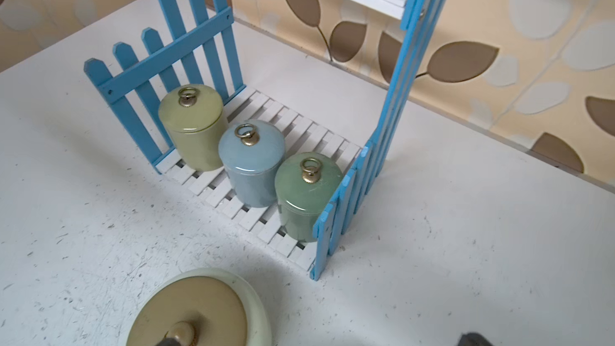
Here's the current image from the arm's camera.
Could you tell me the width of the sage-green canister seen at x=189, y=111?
0.069 m

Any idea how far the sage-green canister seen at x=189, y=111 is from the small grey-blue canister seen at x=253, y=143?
0.096 m

